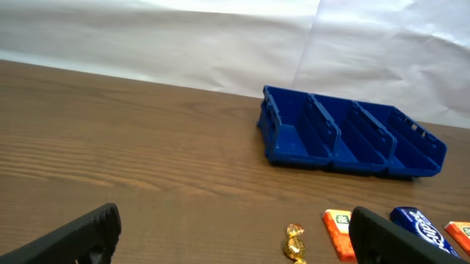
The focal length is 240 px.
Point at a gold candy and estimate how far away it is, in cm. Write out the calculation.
Position in the image: (294, 248)
Opposite edges: (284, 244), (302, 243)
Apparent size = sqrt((302 - 284)**2 + (244 - 243)**2) = 18 px
Actual size ~ 2.0 cm
Depth = focal length * actual size / apparent size = 240 * 2.0 / 18 = 26.7 cm
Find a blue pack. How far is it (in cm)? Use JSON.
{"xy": [407, 216], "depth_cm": 31.7}
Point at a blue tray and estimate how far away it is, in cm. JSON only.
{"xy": [330, 133], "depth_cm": 38.2}
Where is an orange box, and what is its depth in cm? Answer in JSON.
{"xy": [336, 217], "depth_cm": 31.0}
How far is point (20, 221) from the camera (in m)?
0.243
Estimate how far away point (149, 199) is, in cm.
29.6
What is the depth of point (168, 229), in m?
0.266
